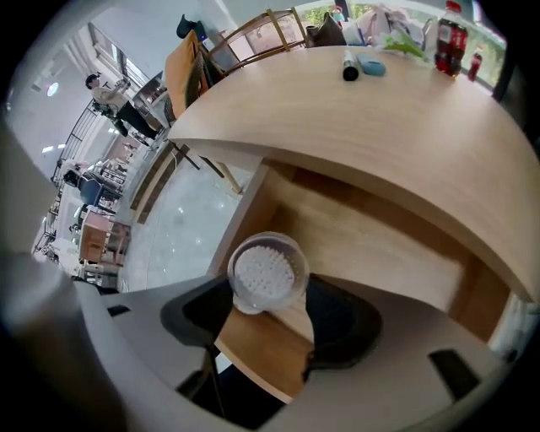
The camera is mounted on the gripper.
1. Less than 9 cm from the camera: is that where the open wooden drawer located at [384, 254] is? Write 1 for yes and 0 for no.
0
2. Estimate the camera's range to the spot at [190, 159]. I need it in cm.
93.6 cm
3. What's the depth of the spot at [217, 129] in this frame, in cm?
13.1 cm
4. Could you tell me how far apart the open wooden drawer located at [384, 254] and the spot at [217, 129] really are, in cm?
25.2 cm
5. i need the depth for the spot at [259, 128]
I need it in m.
0.097 m
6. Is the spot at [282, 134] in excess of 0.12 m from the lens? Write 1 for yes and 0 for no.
0
